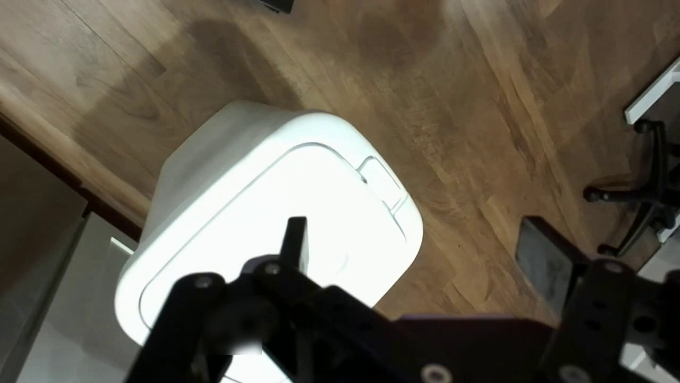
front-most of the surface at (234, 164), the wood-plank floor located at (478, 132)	the surface at (234, 164)
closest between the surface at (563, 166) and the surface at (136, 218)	the surface at (136, 218)
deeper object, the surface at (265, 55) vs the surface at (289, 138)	the surface at (265, 55)
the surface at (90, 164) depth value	92 cm
